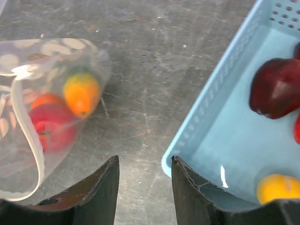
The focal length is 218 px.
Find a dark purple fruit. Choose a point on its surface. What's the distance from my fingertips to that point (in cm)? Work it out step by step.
Where the fingertips would meet: at (144, 159), depth ~ 14.9 cm
Dark purple fruit: at (280, 85), depth ~ 28.0 cm
Forward = object depth - fingertip depth = 28.0 - 14.9 = 13.1 cm
Right of the fingertips ~ 17.5 cm
Down from the fingertips ~ -8.0 cm
Total distance = sqrt(forward**2 + right**2 + down**2) = sqrt(13.1**2 + 17.5**2 + (-8.0)**2) = 23.3 cm
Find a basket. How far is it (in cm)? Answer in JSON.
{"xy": [203, 119], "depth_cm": 35.3}
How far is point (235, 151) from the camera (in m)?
0.354
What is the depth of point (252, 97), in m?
0.312
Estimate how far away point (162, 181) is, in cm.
38.8
